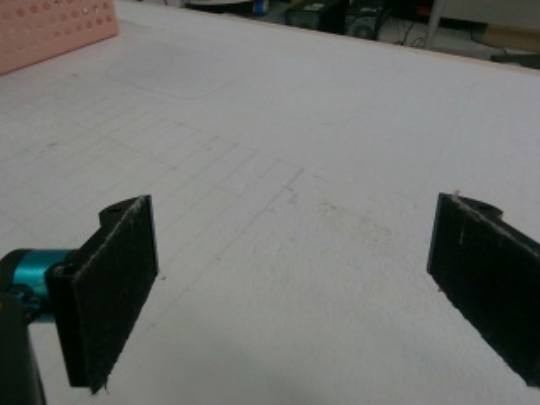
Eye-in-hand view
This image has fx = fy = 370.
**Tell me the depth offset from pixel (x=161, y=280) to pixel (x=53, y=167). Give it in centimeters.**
7.5 centimetres

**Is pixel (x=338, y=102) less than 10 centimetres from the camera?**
nope

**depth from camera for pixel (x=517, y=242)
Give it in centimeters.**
7.1 centimetres

